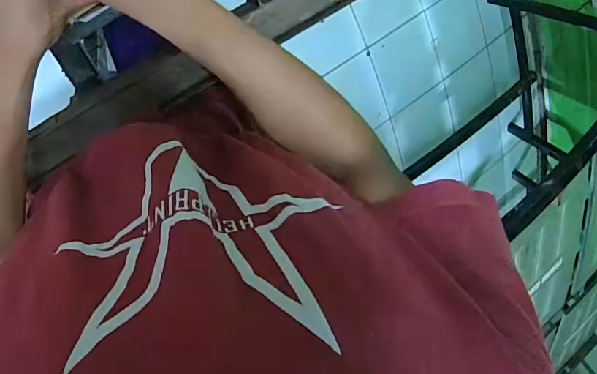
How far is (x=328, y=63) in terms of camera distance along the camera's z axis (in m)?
1.568

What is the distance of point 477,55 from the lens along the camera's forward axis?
1.782 metres

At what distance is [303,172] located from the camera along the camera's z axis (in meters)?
0.362

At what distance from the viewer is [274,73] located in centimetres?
36.9

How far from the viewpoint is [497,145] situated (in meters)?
2.141

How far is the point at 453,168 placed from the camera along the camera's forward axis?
6.402ft
